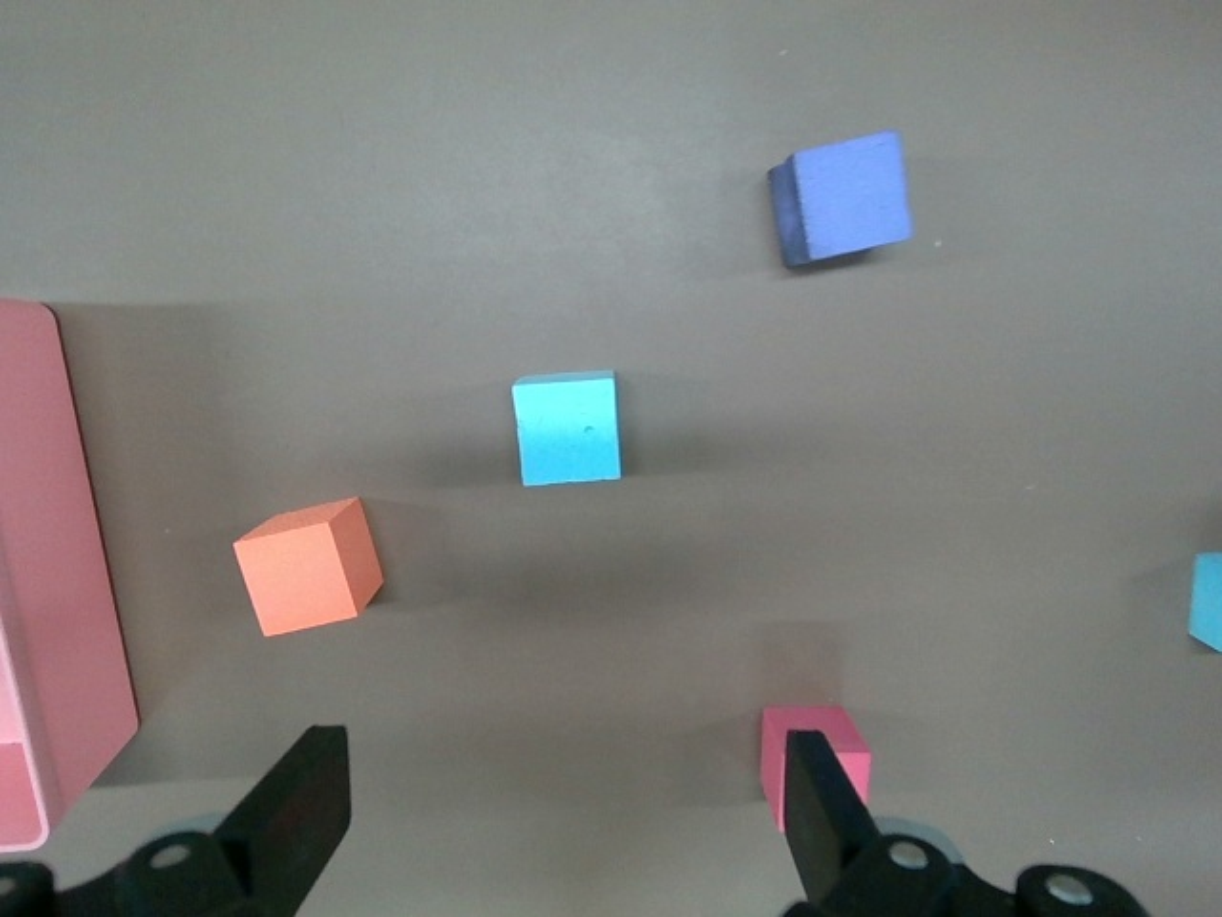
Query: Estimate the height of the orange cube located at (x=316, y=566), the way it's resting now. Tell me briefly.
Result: I'd say 62 millimeters.
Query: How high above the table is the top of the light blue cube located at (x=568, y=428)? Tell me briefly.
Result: It reaches 65 millimeters.
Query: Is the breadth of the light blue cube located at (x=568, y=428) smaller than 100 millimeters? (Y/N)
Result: Y
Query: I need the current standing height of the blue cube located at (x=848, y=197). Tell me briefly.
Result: I'd say 65 millimeters.
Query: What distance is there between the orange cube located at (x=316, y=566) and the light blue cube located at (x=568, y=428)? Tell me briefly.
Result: Approximately 173 millimeters.
